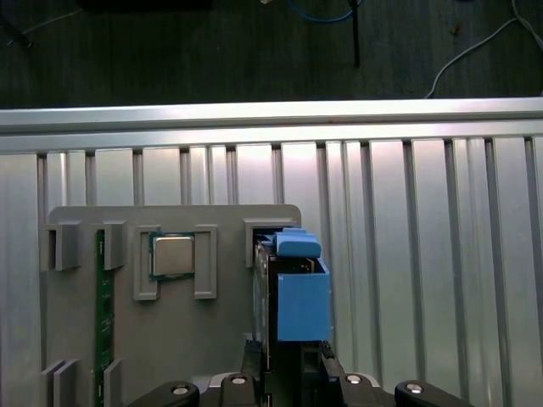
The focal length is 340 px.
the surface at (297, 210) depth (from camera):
0.283 metres.
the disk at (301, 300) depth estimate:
0.122 metres.
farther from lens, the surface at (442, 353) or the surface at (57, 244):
The surface at (442, 353).
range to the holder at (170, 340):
0.270 metres.
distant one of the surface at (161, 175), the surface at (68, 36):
The surface at (68, 36).
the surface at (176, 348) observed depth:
0.270 metres.
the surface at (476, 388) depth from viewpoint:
0.295 metres.
